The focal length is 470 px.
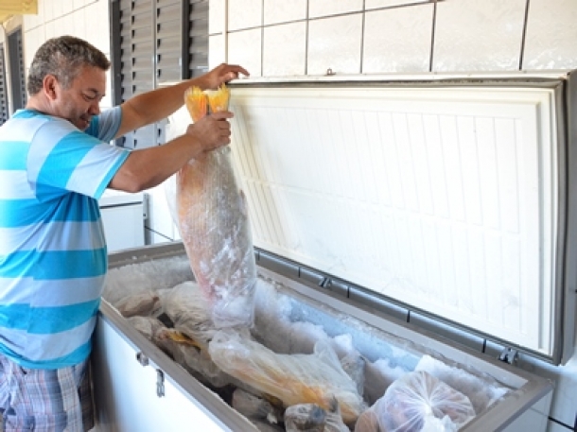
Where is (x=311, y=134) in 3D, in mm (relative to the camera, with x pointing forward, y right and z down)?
(1200, 59, -206)

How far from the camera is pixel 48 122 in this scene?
1.06 m

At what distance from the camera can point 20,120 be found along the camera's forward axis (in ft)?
3.63

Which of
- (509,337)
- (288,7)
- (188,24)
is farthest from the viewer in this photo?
(188,24)

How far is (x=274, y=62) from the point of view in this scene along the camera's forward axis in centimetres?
158

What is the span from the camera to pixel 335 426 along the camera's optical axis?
0.94 meters

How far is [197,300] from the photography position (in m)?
1.46

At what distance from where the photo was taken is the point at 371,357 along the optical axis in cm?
125

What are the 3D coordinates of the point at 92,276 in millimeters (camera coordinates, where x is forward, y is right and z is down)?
(1257, -520, 160)

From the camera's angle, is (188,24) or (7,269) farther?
(188,24)

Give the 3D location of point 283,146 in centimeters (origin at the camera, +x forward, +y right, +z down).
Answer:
(131, -1, -19)

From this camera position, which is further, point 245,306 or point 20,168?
point 245,306

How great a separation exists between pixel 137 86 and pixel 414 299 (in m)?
2.21

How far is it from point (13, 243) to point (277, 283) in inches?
29.8

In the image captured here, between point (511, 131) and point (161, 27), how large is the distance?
2050mm

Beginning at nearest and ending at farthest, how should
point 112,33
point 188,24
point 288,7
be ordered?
1. point 288,7
2. point 188,24
3. point 112,33

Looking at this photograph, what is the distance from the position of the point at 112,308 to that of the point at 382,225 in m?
0.78

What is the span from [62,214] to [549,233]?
1.08m

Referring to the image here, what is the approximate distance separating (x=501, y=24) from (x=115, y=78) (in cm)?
252

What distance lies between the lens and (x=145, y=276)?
1660mm

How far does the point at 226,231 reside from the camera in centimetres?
127

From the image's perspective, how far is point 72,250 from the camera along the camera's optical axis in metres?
1.21
